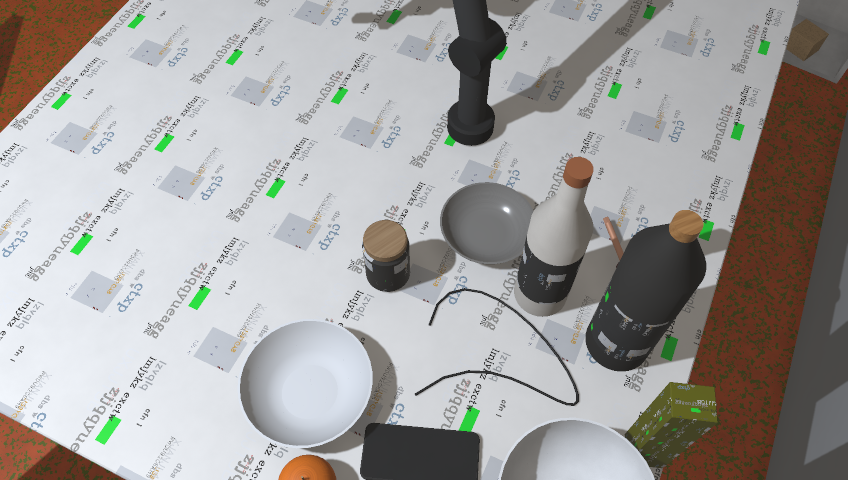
### Estimate depth: the surface at (609, 475). (Unit: m) Digits only.
0.893

### What is the distance between the camera and the jar at (386, 255) in m? Digits only.
0.952

### Is it the case that the phone at (418, 453) lies farther from the camera than the box at (673, 422)?
Yes.

### Calculate the distance from the box at (673, 422) to the jar at (386, 255). (Unit: m) Digits only.
0.403

### How far is the bowl at (305, 383) from where the picture was taken in m? Digits only.
0.966

### What distance is the surface at (615, 360) from the camera at in m? Digits only.
0.952

### For this image, determine the depth of the surface at (663, 474). (Unit: m) Digits only.
1.536

